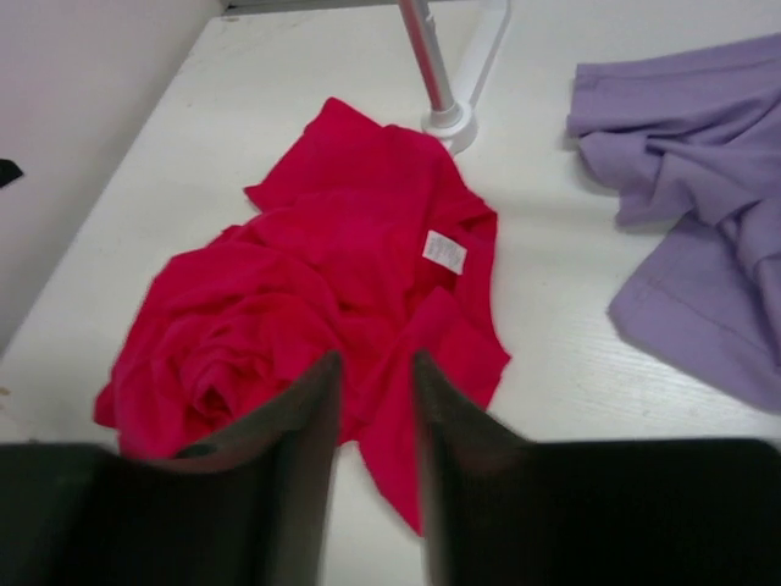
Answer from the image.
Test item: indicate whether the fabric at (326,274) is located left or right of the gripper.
Left.

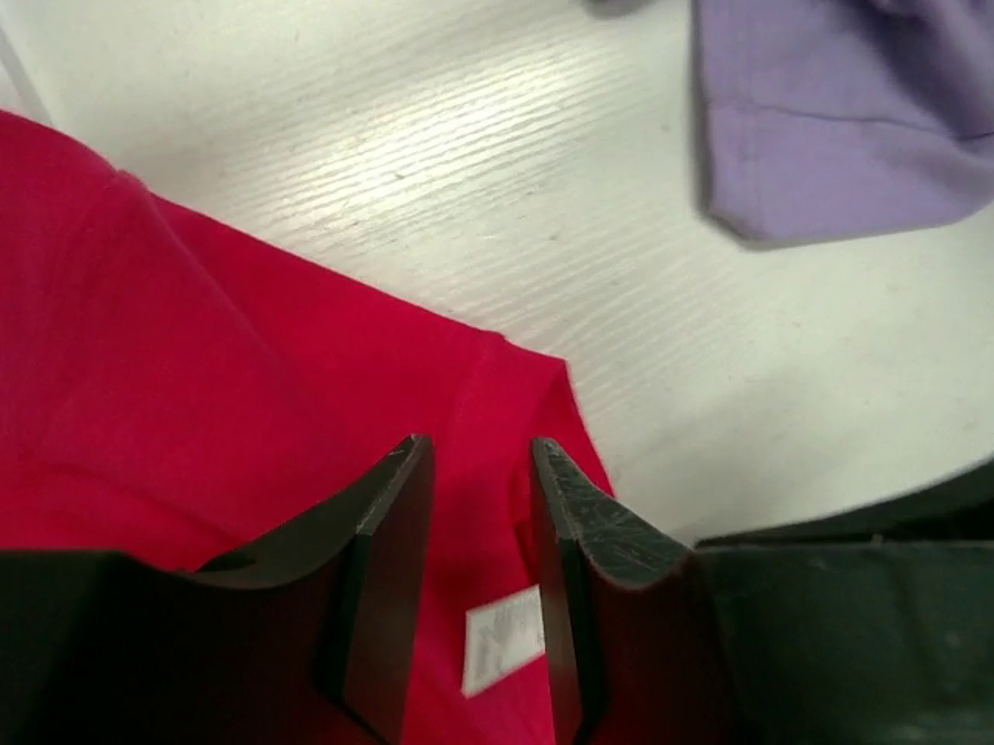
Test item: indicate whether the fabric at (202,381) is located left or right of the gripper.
Left.

